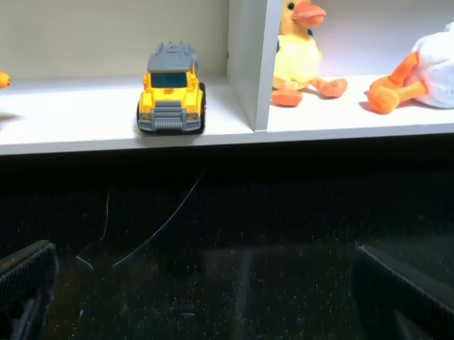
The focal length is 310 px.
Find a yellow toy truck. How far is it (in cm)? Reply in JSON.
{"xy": [170, 110], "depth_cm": 26.6}
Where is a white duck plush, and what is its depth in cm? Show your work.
Location: (442, 76)
Opposite edges: (429, 35), (432, 106)
Span in the image = √((432 − 429)² + (106 − 35)²) = 71 px
Real span ≈ 7.2 cm
Distance from the camera = focal length × real span / span in the image = 310 × 7.2 / 71 = 31.4 cm
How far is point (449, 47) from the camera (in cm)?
29.3
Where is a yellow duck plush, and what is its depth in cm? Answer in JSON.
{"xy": [299, 55], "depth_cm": 34.1}
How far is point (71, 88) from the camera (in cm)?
41.9
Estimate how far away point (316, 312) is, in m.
0.247
